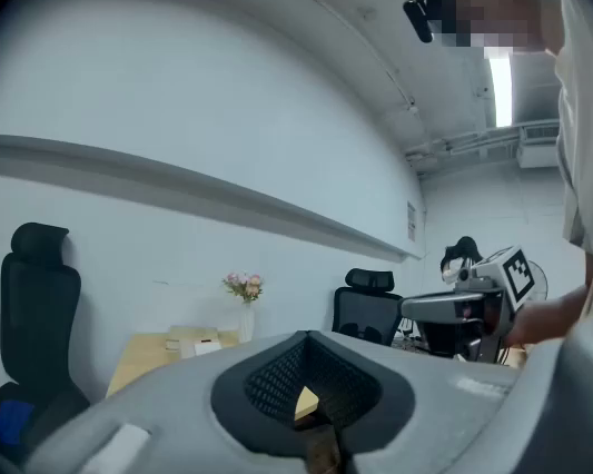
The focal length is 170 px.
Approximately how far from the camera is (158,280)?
0.67 meters

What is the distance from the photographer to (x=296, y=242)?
45.39 inches

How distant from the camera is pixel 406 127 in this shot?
1.92 metres

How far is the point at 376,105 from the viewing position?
1.75 m

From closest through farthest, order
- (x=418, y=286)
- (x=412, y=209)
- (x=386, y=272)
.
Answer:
(x=386, y=272) < (x=412, y=209) < (x=418, y=286)

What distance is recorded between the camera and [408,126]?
6.165ft

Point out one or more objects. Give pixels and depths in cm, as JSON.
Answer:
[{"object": "telephone", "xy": [204, 347], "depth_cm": 52.0}]

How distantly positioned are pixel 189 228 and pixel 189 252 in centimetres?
11.6

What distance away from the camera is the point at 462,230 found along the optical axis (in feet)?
6.86

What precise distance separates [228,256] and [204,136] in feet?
2.02

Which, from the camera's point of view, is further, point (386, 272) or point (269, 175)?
point (386, 272)

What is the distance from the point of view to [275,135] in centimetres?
93.0

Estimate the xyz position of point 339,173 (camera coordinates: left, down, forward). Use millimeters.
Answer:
(-329, -502, 1242)

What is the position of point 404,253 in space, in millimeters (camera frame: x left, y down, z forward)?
(-1511, 210, 2072)

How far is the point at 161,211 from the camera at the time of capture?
710 millimetres

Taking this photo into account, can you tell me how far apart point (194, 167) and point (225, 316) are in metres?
0.76

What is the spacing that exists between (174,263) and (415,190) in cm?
338.6

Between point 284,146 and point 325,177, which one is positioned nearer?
point 284,146
